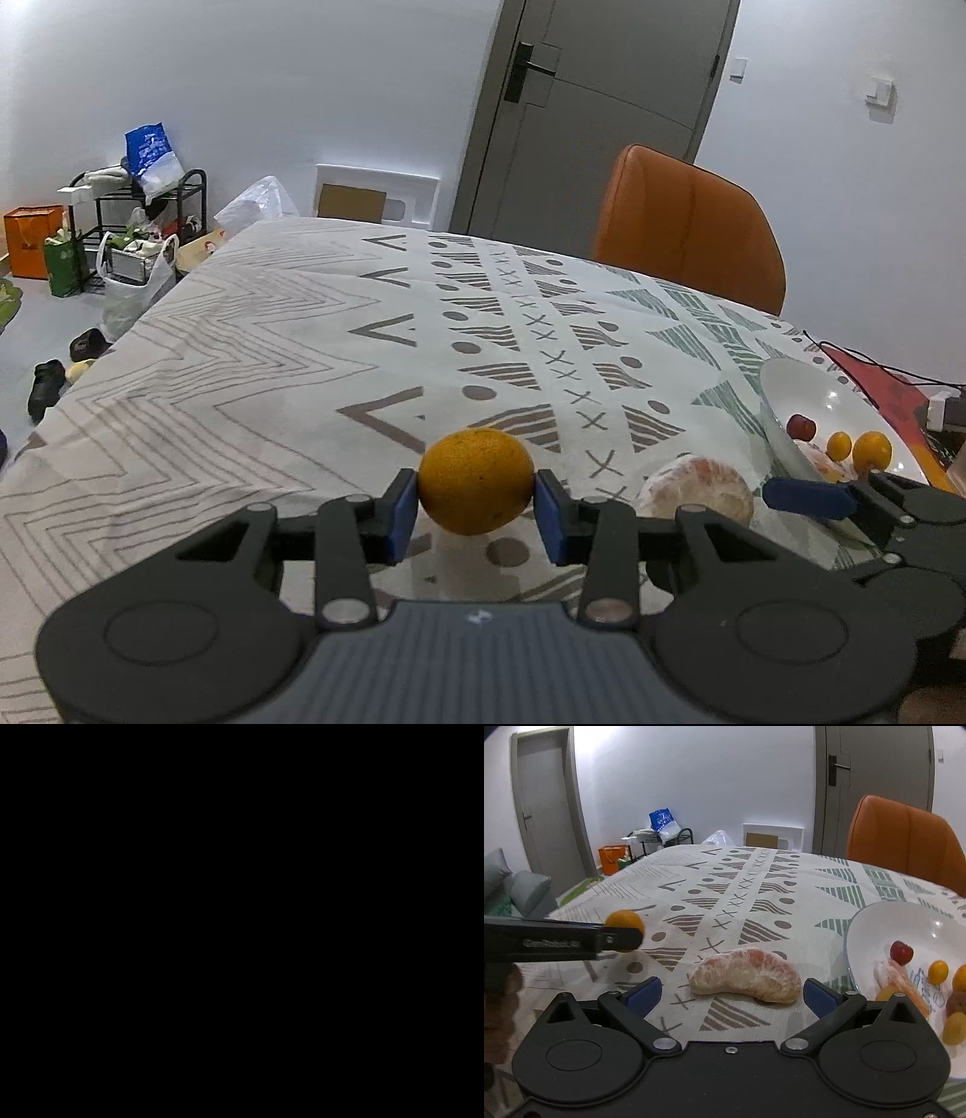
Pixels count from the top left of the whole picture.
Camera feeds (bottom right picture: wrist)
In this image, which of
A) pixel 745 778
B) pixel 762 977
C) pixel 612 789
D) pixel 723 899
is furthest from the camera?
pixel 612 789

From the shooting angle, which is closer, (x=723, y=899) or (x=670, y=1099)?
(x=670, y=1099)

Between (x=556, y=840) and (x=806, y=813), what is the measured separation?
2.487 meters

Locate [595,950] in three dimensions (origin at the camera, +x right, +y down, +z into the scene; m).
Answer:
(-0.083, 0.015, 0.118)

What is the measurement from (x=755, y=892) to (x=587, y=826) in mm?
2683

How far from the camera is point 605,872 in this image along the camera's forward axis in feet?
7.543

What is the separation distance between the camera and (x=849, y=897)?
0.275 m

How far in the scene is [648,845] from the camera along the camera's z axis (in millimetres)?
1906

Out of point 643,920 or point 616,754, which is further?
point 616,754

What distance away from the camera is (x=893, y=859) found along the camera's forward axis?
524 mm

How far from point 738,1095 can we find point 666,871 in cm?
39.2

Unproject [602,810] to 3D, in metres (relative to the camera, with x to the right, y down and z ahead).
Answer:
(-1.448, -1.288, 1.975)

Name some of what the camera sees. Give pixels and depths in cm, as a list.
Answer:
- orange chair (903, 837): 50.0 cm
- small red fruit (901, 952): 16.2 cm
- white bowl (873, 925): 18.8 cm
- peeled pomelo segment (746, 975): 17.1 cm

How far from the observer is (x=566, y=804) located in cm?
173.9

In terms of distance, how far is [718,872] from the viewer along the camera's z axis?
35.9 cm

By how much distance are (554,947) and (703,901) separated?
0.199m

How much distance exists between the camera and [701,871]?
0.369 meters

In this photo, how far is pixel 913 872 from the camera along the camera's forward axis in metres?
0.523
